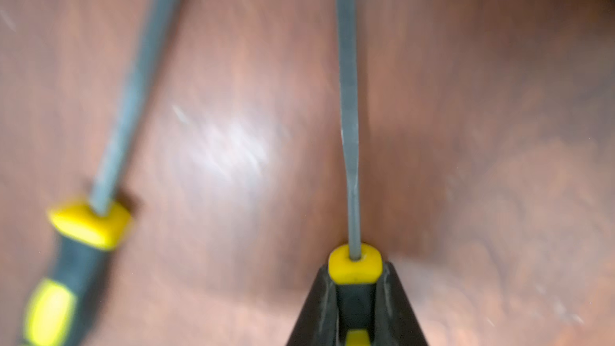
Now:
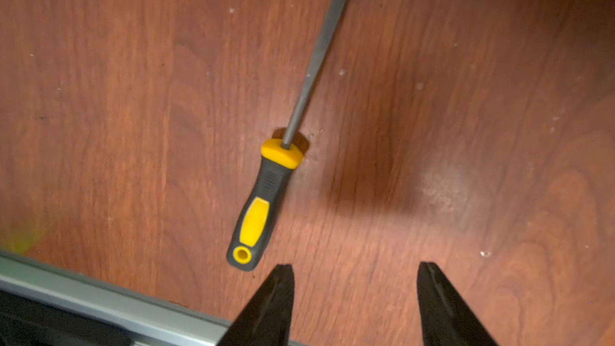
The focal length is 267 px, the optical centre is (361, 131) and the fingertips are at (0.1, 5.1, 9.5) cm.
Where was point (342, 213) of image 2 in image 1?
[197, 290]
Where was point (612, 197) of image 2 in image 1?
[516, 269]
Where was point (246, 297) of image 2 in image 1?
out of view
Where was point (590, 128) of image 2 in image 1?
[491, 193]
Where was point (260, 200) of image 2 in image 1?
[58, 288]
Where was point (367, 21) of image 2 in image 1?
[209, 49]
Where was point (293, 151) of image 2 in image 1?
[111, 219]
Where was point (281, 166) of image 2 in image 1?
[86, 244]
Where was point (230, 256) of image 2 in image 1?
out of view
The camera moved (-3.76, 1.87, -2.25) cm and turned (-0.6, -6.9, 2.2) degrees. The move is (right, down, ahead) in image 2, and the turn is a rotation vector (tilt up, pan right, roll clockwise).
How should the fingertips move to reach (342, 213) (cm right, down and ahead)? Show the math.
Same point in image 1: (197, 290)
Lens distortion: small
Without the rotation = (197, 290) rotated by (0.6, 6.9, -2.2) degrees = (245, 282)
Shift in x = 245 − 342 = -97 px
Pixels from centre = 245 − 361 = -116 px
Depth = (focal length × move right − pixels from centre × move ahead) / shift = (267 × (-3.76) − (-116) × (-2.25)) / (-97) = (-1003.92 − 261) / (-97) = -1264.92 / (-97) = 13.0 cm
Right of the camera ≈ -1.0 cm
Down from the camera ≈ 3.7 cm
Offset = (right, down, depth) − fingertips = (-1.0, 3.7, 13.0) − (0.1, 5.1, 9.5) = (-1.1, -1.4, 3.5) cm
Between the fingers? no
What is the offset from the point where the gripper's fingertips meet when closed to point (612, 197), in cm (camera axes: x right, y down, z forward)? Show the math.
Same point in image 1: (516, 269)
Lens distortion: small
Without the rotation = (516, 269) rotated by (0.6, 6.9, -2.2) degrees = (567, 270)
Shift in y = 270 − 197 = 73 px
Pixels from centre = 270 − 131 = 139 px
Depth = (focal length × move down − pixels from centre × move ahead) / shift = (267 × 1.87 − 139 × (-2.25)) / 73 = (499.29 − (-312.75)) / 73 = 812.04 / 73 = 11.1 cm
Right of the camera ≈ 10.5 cm
Down from the camera ≈ 2.6 cm
Offset = (right, down, depth) − fingertips = (10.5, 2.6, 11.1) − (0.1, 5.1, 9.5) = (10.4, -2.5, 1.6) cm
Between the fingers? no
